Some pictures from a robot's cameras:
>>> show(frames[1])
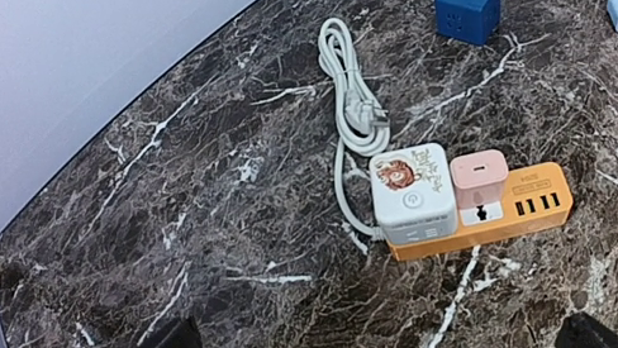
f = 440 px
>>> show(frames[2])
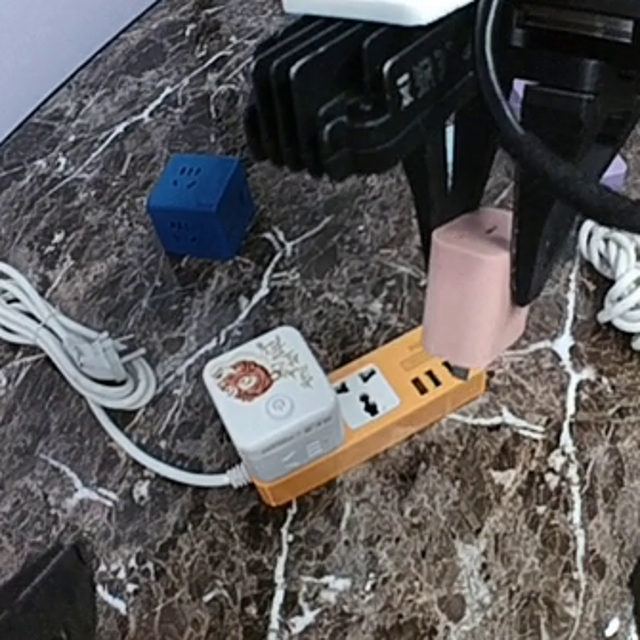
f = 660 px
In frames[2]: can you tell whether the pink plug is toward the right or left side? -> right
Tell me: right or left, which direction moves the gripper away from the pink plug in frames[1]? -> left
